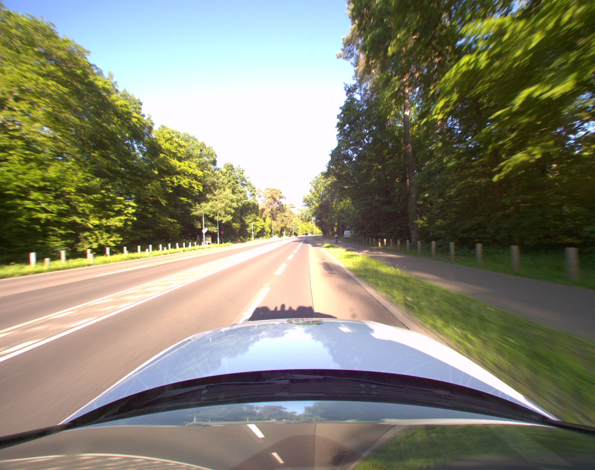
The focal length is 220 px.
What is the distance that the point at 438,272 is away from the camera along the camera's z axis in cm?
800

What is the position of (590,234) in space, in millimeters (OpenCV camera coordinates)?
(8442, 33, 6507)

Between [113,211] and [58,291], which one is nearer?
[58,291]

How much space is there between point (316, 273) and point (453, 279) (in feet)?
14.7

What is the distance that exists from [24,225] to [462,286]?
23492 mm

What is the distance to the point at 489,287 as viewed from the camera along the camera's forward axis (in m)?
5.73

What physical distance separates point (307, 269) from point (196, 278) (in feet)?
14.4

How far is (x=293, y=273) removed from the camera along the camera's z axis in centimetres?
892

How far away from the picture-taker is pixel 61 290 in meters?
6.44

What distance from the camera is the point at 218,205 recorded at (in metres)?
35.3

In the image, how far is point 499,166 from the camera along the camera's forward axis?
7.06 metres

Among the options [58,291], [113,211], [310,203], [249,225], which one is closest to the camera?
[58,291]

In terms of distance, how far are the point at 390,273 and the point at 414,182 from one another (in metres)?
7.26

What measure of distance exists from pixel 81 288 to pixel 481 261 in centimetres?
1430

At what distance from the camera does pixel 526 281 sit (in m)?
6.19

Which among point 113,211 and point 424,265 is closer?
point 424,265

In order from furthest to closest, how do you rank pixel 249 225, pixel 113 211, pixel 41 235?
pixel 249 225
pixel 113 211
pixel 41 235

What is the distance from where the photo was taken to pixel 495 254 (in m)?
9.73

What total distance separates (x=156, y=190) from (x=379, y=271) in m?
26.7

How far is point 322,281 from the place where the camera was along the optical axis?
7.28 meters

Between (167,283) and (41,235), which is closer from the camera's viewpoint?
(167,283)

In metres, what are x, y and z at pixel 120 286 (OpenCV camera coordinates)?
(-5.69, 1.65, 7.01)

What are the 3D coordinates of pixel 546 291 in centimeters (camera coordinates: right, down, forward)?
(571, 133, 520)
